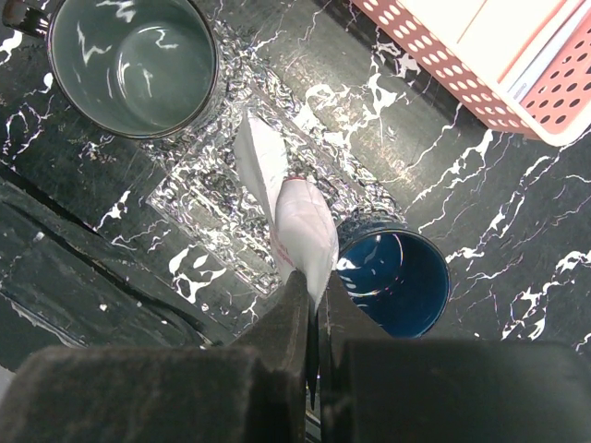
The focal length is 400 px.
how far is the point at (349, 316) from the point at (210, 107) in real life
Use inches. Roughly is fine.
The distance is about 10 in.
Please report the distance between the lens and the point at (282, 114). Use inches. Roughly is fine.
It's roughly 13 in from the lens.
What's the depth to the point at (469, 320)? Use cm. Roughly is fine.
About 38 cm.
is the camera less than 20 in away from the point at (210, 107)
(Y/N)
Y
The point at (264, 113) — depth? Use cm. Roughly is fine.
It's roughly 33 cm from the lens.
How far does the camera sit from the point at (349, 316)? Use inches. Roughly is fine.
Close to 4 in.
